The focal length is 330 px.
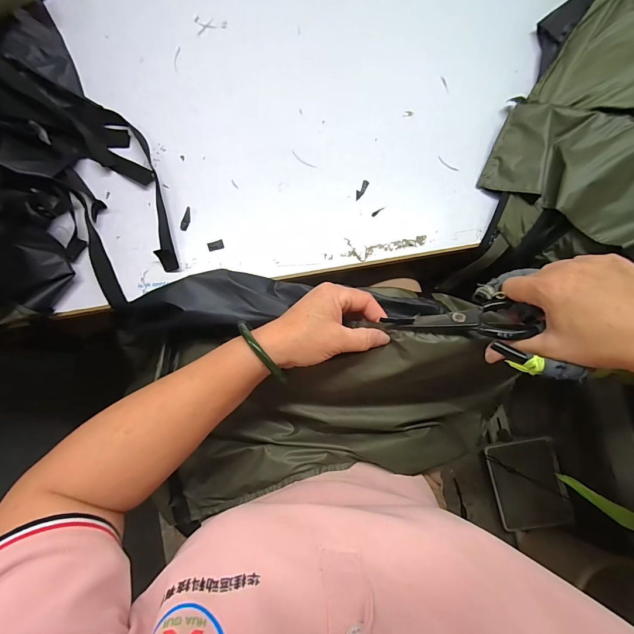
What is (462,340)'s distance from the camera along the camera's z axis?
315 millimetres

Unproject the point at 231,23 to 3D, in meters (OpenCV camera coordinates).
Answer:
(-0.117, -0.402, 0.449)

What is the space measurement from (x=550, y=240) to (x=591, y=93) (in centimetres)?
17.7

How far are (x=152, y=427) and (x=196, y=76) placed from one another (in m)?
0.445

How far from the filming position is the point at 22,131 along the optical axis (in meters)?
0.354

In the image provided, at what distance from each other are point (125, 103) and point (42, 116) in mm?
93

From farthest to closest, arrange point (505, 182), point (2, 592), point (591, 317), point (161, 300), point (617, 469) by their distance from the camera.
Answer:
1. point (617, 469)
2. point (505, 182)
3. point (161, 300)
4. point (591, 317)
5. point (2, 592)

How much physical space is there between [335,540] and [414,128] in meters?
0.489

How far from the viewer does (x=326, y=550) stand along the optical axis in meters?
0.233

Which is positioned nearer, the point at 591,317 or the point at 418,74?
the point at 591,317

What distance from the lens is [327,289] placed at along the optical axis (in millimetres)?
308

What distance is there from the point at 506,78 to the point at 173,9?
47.5cm

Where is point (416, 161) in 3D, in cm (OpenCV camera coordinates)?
(13.5, -21.2, 44.8)

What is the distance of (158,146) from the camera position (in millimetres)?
421

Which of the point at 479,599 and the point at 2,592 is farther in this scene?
the point at 479,599

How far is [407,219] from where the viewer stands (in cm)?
43.7

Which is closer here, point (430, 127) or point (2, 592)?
point (2, 592)

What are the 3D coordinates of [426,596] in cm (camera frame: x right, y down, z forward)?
(7.0, 17.8, 21.0)

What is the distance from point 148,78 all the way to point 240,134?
5.49 inches

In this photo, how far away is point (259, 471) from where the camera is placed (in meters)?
0.378

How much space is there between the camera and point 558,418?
1.128m

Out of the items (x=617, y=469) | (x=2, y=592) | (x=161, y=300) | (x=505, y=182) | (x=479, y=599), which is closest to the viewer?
(x=2, y=592)

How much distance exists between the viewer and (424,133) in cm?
45.3
